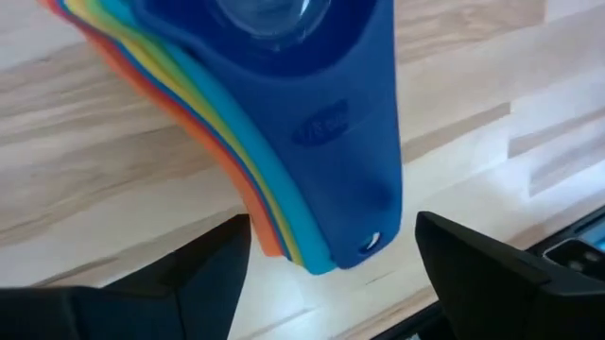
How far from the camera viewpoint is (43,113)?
0.107 meters

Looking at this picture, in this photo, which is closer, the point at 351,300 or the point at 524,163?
the point at 351,300

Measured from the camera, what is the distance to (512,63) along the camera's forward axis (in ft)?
0.656

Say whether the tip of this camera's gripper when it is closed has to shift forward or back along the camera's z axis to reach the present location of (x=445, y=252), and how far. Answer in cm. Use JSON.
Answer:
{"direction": "back", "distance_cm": 2.2}

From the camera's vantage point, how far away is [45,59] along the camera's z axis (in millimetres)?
103

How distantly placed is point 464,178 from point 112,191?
216 mm

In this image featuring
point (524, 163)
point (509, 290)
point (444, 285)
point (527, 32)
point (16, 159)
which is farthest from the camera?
point (524, 163)

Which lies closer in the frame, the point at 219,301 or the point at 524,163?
the point at 219,301

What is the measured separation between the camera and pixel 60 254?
125 mm

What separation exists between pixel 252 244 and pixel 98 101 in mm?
95

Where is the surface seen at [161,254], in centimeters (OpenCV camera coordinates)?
(-6.8, 3.8, 14.4)

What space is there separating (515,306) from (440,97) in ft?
0.480

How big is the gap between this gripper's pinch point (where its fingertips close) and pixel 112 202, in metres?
0.092

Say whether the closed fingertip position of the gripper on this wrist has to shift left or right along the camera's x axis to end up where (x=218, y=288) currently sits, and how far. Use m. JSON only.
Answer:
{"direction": "left", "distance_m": 0.032}

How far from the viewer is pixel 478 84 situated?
0.193 m

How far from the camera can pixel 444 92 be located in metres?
0.183

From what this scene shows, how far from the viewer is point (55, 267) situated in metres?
0.126

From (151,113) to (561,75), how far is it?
0.276 metres

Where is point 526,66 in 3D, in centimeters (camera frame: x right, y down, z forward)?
(15.0, -7.3, 20.6)

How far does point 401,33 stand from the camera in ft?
0.516

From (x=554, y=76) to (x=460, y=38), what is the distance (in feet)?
0.344

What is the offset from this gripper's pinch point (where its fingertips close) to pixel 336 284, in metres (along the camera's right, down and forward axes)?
(0.010, 0.054, 0.091)

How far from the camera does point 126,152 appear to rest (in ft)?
0.403

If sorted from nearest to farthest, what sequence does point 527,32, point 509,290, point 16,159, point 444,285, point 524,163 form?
1. point 509,290
2. point 444,285
3. point 16,159
4. point 527,32
5. point 524,163

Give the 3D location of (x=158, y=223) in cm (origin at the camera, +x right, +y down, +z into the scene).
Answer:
(-6.6, 2.3, 13.8)

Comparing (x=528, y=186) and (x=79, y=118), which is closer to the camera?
(x=79, y=118)

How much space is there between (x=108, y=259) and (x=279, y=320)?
0.105 metres
